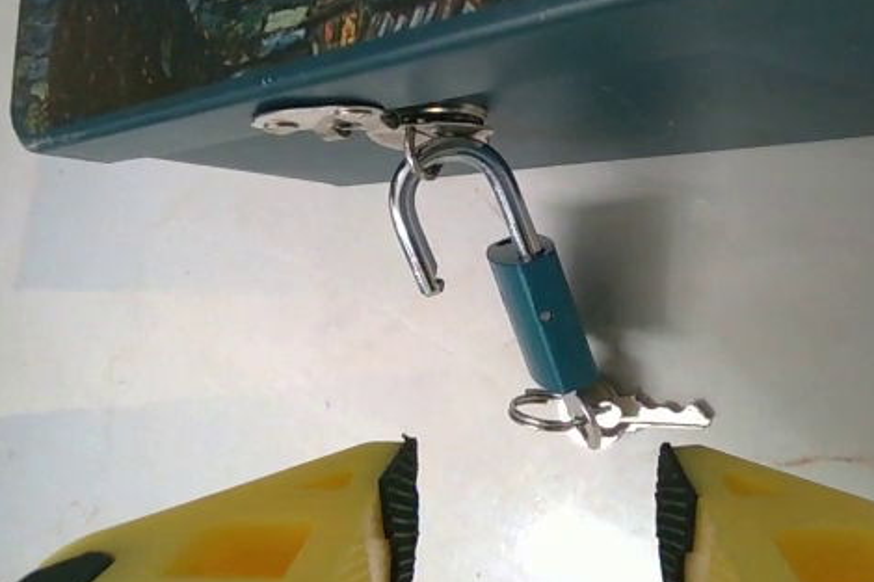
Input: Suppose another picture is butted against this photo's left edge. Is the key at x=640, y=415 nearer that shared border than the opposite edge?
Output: no
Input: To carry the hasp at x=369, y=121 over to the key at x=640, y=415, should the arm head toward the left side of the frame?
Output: no
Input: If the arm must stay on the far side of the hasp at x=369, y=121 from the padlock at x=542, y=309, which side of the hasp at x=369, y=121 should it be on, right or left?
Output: left
